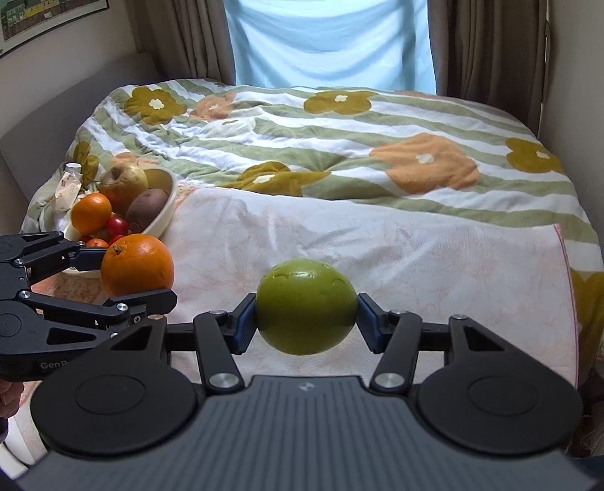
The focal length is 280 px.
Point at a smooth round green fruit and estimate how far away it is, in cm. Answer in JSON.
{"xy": [307, 304], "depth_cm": 11.6}
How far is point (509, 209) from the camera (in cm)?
48.9
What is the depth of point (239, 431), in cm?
4.2
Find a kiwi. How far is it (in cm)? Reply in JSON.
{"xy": [147, 205], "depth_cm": 28.6}
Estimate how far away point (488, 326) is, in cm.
17.4
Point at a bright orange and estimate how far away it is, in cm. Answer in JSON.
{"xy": [137, 264], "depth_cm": 16.1}
